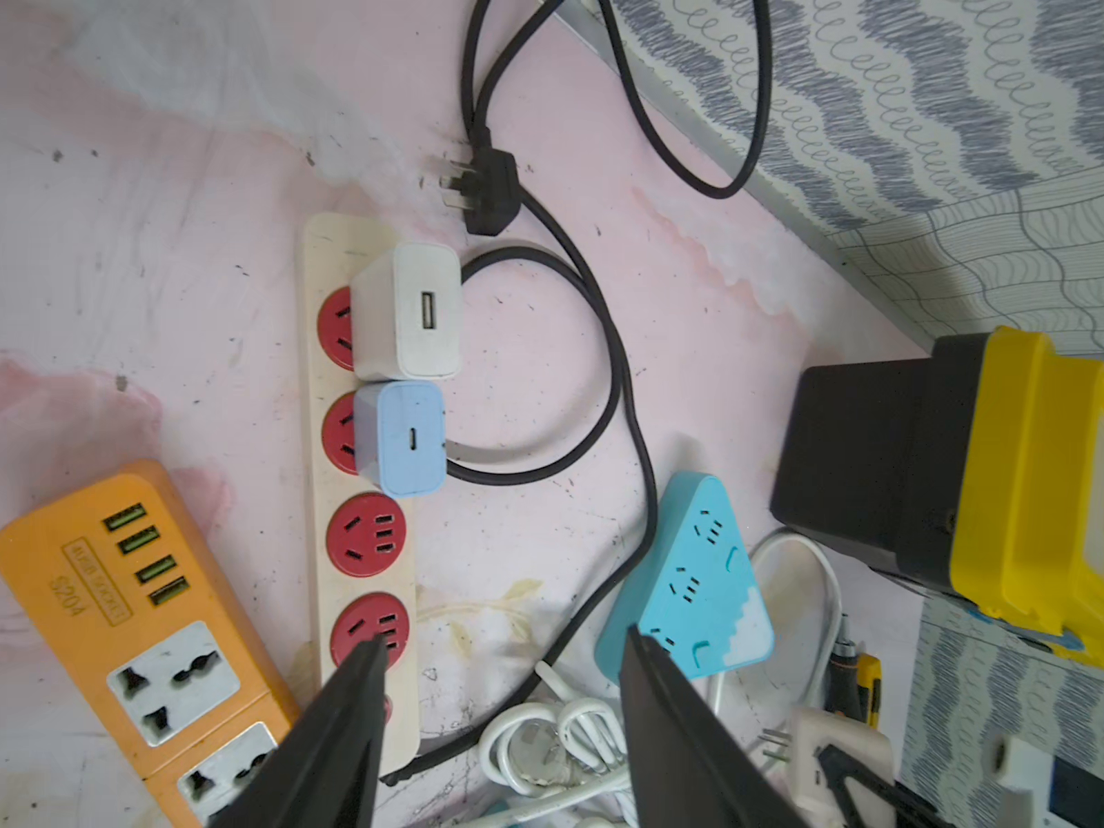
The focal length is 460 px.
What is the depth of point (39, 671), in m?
0.18
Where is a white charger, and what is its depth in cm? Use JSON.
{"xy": [406, 303], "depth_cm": 16.0}
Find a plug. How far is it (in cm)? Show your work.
Location: (484, 185)
Endpoints: (467, 164), (511, 221)
Apparent size = √((511 − 467)² + (221 − 164)²) = 72 px
True size ≈ 3.7 cm
Depth = focal length × true size ÷ apparent size = 460 × 3.7 ÷ 72 = 23.6 cm
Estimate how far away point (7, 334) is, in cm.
17.3
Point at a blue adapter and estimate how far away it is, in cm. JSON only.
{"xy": [691, 599], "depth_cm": 31.4}
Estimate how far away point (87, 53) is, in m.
0.18
